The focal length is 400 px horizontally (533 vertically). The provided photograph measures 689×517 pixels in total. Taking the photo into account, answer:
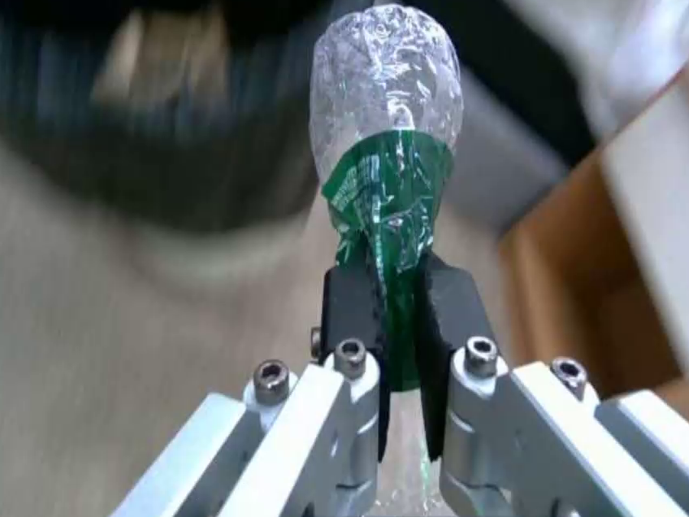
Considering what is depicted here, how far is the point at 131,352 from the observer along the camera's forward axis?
16.26 inches

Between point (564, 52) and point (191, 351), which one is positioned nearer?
point (191, 351)

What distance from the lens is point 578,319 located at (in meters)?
0.842

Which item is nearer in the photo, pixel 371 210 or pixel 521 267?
pixel 371 210

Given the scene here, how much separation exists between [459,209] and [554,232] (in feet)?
0.700

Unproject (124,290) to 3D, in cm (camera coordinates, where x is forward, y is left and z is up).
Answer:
(43.6, 23.8, -2.6)

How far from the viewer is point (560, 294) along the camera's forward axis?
0.848 meters

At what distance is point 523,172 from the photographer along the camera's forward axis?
0.838 m

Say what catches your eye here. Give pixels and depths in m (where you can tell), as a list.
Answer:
- carpet (88,376): 0.385 m
- clear bottle (388,132)

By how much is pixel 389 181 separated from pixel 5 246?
43.8 cm

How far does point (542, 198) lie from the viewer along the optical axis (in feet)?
2.871

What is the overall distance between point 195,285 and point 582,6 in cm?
65.1

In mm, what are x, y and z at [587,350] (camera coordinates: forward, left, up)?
(804, -506, -144)

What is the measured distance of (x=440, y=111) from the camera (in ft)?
0.422

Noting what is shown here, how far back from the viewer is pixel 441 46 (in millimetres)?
134

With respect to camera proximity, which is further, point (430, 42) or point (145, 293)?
point (145, 293)

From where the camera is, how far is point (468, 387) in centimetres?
8.7

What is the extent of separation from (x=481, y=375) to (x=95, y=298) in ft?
1.435
